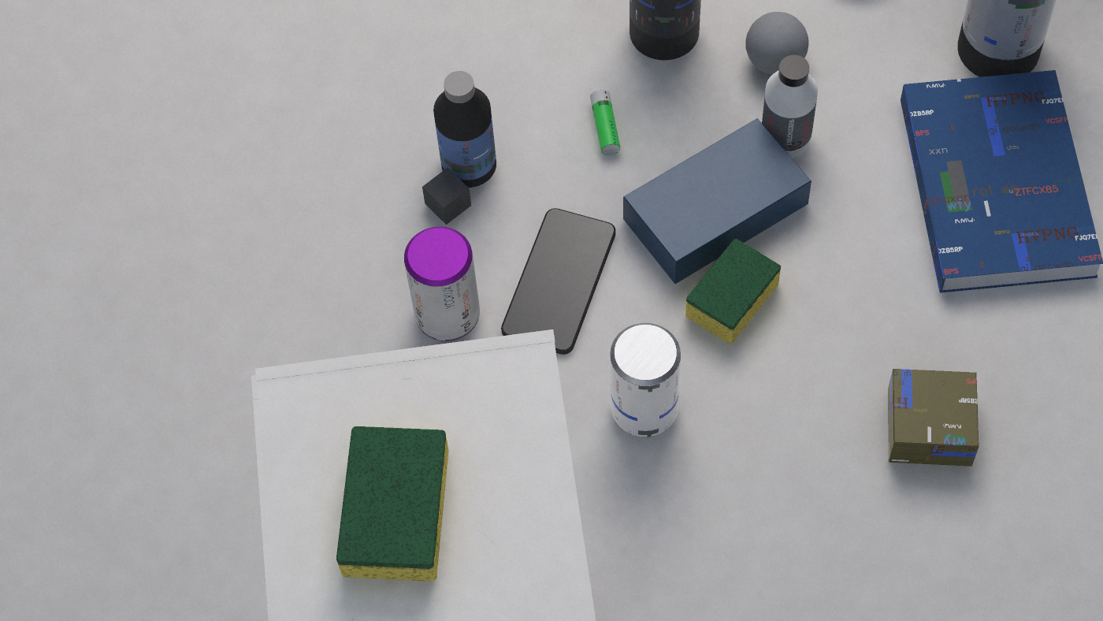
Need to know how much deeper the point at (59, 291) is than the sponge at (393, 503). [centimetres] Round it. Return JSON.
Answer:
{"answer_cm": 69}
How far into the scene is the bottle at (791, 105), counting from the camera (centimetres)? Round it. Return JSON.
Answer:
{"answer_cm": 210}
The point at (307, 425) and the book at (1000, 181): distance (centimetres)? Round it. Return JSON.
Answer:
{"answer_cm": 91}
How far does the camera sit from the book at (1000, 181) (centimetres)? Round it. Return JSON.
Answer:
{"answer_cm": 212}
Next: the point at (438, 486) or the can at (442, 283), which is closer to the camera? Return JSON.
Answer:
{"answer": "point at (438, 486)"}
